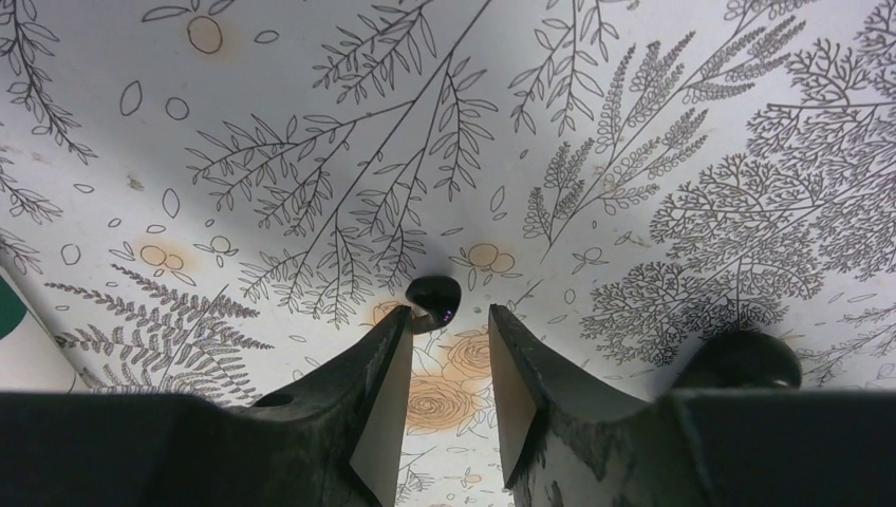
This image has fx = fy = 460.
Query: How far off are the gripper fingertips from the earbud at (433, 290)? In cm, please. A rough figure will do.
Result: Roughly 1cm
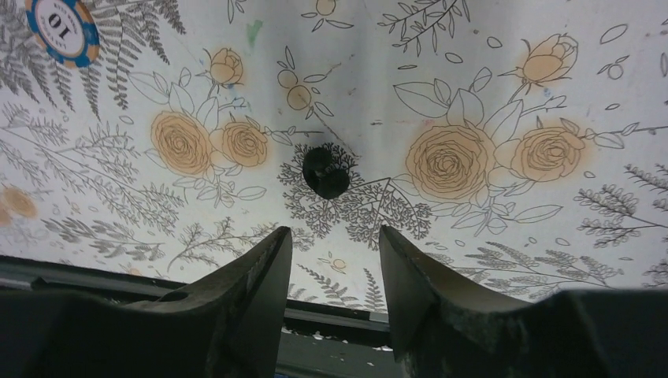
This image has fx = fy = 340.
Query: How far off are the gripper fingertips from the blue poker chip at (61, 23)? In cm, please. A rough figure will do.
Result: Roughly 18cm
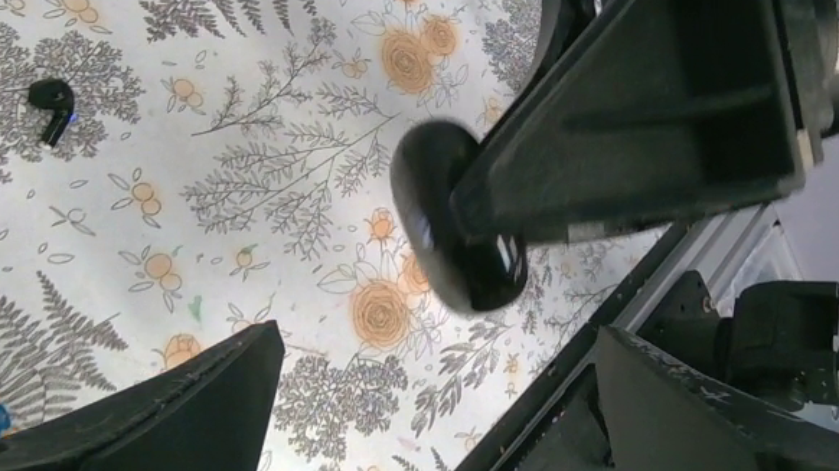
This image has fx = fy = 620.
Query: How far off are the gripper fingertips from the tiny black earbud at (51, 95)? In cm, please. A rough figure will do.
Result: Roughly 23cm
